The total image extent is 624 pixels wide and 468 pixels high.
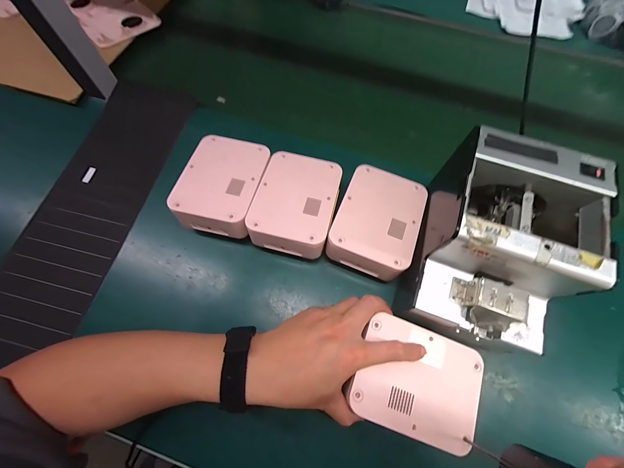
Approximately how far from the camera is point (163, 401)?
23.7cm

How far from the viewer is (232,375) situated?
0.23 meters

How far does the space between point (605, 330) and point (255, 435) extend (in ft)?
1.45

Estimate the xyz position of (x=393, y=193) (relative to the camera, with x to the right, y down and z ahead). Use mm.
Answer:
(103, -52, 346)

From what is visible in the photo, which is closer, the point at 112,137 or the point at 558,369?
the point at 558,369

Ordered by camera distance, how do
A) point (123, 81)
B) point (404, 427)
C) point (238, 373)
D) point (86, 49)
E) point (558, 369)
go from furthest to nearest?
point (123, 81) > point (86, 49) > point (558, 369) > point (404, 427) > point (238, 373)

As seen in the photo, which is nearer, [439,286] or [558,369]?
[439,286]

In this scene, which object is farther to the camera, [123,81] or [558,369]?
[123,81]

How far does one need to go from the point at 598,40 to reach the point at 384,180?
0.62 meters

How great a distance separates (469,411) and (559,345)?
0.555ft

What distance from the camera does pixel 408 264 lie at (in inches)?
12.06

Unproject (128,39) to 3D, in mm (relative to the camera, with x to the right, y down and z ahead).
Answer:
(-337, -358, 503)

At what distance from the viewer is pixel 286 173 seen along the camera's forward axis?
14.08 inches

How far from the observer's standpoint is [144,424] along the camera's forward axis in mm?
296

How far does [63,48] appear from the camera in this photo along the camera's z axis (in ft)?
1.29

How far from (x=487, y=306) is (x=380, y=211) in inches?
5.77

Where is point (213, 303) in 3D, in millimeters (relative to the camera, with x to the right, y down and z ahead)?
(-127, 90, 354)

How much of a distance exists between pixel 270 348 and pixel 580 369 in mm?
370

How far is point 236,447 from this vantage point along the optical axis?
1.011 ft

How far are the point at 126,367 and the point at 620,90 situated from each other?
986mm

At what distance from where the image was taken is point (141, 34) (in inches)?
20.32

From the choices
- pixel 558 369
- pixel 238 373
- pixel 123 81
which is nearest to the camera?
pixel 238 373

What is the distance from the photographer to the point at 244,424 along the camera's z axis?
31.5 centimetres
